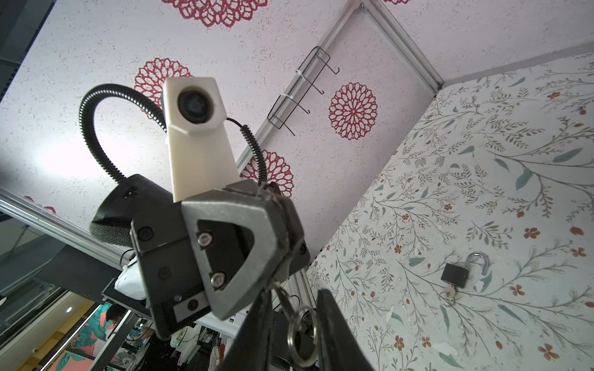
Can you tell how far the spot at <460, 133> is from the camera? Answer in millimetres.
That's 499 millimetres.
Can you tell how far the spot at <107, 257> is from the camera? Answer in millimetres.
That's 622 millimetres.
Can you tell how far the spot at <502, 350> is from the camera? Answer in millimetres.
That's 264 millimetres.
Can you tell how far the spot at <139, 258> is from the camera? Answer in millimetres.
That's 118 millimetres.
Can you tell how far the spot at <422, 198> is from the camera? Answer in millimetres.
That's 487 millimetres.
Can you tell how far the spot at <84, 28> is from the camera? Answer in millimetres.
That's 511 millimetres.
